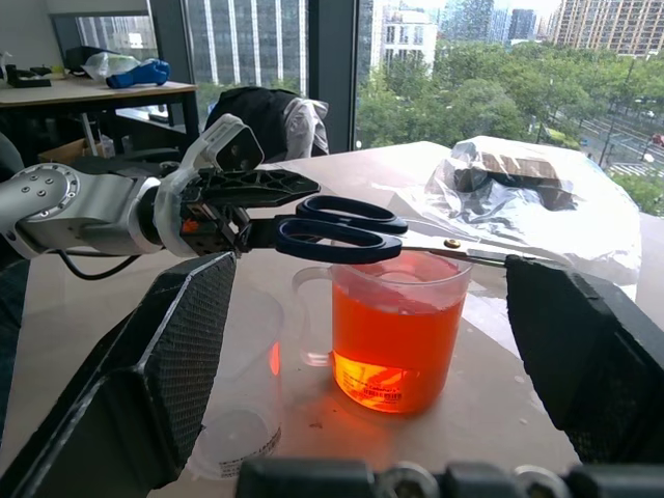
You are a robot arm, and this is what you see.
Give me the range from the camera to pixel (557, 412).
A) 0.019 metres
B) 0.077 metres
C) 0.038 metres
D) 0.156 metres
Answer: B) 0.077 metres
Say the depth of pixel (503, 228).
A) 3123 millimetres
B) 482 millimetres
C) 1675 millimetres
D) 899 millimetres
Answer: B) 482 millimetres
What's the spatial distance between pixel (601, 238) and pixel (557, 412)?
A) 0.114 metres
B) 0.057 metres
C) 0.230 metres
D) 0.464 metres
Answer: D) 0.464 metres
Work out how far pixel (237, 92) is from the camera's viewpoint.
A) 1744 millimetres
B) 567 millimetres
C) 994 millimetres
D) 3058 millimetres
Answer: C) 994 millimetres
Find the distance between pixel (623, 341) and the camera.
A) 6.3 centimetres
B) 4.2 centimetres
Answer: A) 6.3 centimetres
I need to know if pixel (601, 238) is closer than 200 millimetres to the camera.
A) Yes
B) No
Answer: B) No
